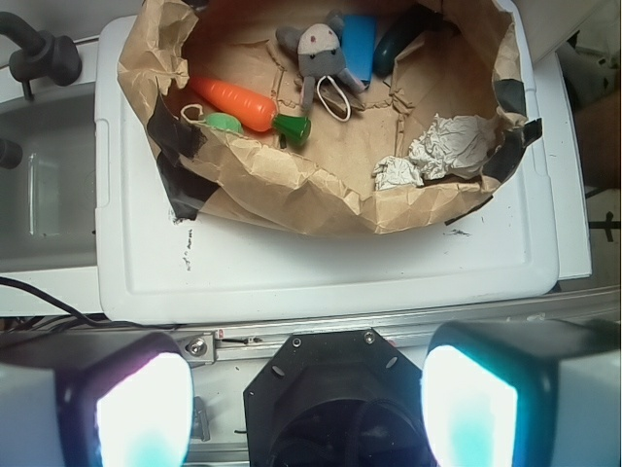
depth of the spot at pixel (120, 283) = 28.1 cm.
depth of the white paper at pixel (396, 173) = 27.1 cm.
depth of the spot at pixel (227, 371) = 28.0 cm.
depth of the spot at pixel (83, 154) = 29.4 cm.
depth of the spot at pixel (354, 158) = 29.5 cm.
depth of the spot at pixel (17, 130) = 29.5 cm.
